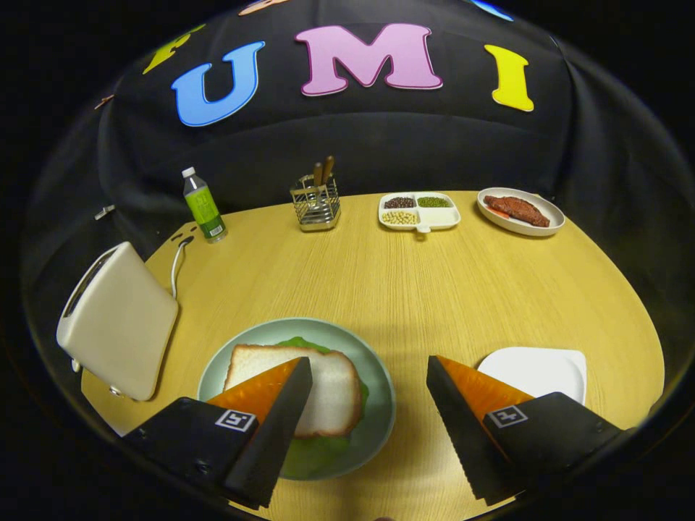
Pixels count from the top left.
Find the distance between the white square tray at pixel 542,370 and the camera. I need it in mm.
150 millimetres
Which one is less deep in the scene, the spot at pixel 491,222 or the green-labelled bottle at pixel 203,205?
the spot at pixel 491,222
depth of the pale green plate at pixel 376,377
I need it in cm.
18.7 centimetres
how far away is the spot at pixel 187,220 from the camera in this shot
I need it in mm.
717 millimetres
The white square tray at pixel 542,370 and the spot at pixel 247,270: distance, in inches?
17.9 inches
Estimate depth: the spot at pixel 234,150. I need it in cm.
54.5 centimetres
